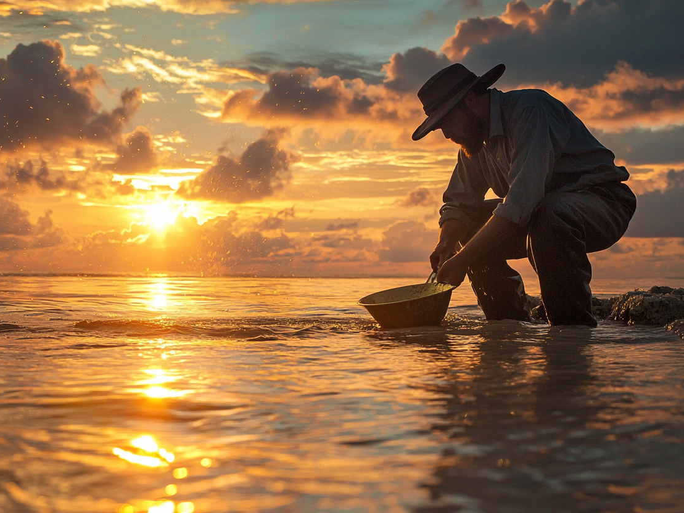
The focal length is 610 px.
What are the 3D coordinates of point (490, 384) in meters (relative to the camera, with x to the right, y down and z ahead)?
(0.49, 0.43, 2.05)

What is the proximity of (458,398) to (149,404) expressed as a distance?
0.91 metres

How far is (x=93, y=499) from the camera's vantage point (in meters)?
1.04

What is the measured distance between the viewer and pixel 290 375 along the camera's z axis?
89.6 inches

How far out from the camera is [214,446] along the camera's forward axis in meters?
1.34

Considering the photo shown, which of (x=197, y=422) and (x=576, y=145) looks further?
(x=576, y=145)

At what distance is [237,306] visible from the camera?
7.56 m

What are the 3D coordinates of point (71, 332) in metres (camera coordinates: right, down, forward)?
(-1.74, 0.49, 3.90)

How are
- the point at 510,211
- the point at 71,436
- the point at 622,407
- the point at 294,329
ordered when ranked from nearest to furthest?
the point at 71,436
the point at 622,407
the point at 510,211
the point at 294,329

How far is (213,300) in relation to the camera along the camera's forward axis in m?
9.01

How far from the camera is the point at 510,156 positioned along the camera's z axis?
385cm

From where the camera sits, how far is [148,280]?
21384mm

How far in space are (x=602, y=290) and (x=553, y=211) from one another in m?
12.0

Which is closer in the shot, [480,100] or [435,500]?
[435,500]

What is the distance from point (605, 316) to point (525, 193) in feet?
8.36

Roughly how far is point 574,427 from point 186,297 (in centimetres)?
912

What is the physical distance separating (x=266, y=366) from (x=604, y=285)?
60.2 feet

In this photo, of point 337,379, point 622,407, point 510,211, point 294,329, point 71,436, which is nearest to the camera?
point 71,436

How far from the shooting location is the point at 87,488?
3.57ft

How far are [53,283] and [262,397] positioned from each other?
16.9m

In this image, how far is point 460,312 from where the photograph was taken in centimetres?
623

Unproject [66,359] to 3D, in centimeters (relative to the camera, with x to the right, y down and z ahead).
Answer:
(-121, 45, 265)

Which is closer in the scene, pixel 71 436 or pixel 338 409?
pixel 71 436
